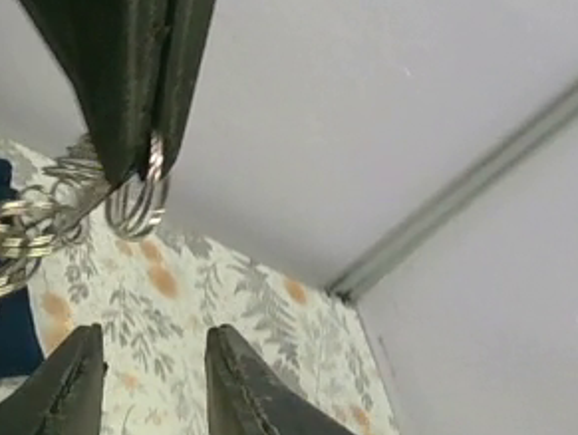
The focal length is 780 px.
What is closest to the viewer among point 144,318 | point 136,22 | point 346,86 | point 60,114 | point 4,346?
point 136,22

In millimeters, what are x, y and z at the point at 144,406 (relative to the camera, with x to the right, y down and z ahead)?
(-124, 162, 652)

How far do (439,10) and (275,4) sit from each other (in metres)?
0.181

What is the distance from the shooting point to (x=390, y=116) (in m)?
0.955

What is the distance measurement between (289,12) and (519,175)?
14.58 inches

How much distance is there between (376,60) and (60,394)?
83.1 cm

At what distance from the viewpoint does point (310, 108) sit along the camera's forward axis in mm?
920

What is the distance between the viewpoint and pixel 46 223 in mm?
148

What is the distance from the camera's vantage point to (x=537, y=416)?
2.838ft

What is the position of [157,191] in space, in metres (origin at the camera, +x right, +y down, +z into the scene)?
(-0.027, -0.005, 0.157)

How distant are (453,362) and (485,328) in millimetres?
55

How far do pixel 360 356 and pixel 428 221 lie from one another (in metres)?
0.203

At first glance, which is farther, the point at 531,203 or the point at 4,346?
the point at 531,203

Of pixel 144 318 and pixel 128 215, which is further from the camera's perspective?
pixel 144 318

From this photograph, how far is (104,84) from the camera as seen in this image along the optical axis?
154 mm

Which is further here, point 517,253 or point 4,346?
point 517,253

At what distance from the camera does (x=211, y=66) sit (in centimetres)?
85.2

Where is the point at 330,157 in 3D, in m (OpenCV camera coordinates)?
(0.048, -0.073, 0.978)

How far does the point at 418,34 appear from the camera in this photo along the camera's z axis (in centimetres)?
88.6

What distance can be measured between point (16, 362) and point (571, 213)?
25.72 inches

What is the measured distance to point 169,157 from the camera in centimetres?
15.4

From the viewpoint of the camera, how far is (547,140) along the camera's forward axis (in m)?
1.000

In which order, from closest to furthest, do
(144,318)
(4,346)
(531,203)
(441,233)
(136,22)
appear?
(136,22) < (4,346) < (144,318) < (531,203) < (441,233)
